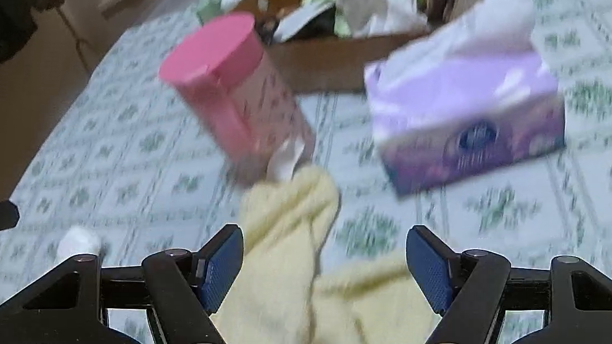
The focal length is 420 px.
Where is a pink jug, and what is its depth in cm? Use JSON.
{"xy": [221, 71], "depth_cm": 30.4}
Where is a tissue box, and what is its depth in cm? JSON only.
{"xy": [470, 116], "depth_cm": 26.1}
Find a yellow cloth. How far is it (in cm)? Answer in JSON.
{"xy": [277, 303], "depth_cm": 23.7}
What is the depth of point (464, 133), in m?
0.27
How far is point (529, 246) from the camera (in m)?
0.24
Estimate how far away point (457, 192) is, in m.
0.29
